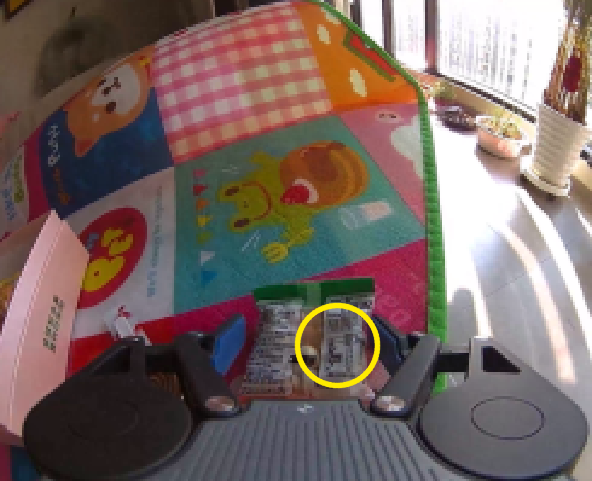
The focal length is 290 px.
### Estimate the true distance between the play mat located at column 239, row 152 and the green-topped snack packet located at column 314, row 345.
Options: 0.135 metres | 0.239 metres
0.239 metres

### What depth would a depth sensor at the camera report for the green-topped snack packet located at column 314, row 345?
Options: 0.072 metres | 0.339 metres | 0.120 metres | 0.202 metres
0.120 metres

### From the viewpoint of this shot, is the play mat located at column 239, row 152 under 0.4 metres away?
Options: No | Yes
Yes

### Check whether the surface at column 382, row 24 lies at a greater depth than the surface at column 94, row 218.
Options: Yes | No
Yes

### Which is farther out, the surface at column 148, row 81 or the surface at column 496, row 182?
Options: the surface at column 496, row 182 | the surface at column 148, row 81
the surface at column 496, row 182

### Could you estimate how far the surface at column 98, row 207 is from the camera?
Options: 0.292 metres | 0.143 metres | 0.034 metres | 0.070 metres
0.292 metres

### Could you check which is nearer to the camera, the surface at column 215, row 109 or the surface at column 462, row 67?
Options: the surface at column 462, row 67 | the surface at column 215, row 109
the surface at column 215, row 109

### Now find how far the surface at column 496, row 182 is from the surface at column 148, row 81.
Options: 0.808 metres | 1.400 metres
1.400 metres

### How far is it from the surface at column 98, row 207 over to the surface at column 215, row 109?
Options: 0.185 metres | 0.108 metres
0.185 metres

